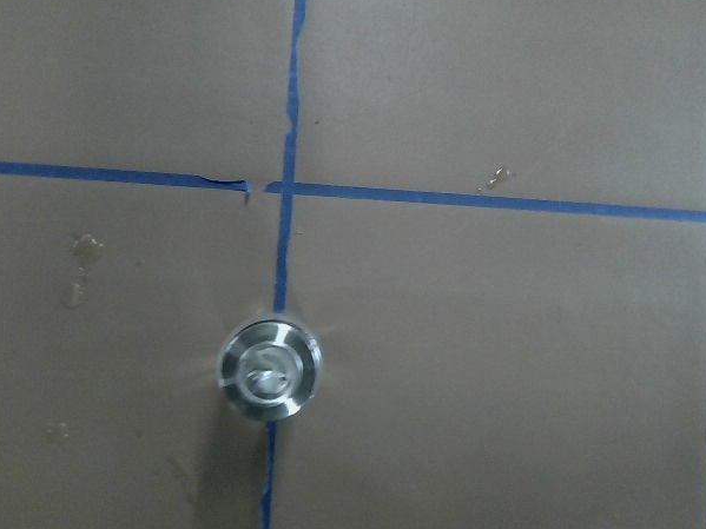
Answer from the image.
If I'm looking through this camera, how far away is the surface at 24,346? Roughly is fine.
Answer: 0.42 m
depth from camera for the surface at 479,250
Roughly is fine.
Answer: 0.47 m
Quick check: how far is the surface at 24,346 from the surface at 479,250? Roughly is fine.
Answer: 0.38 m
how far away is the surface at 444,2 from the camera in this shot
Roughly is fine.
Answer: 0.48 m
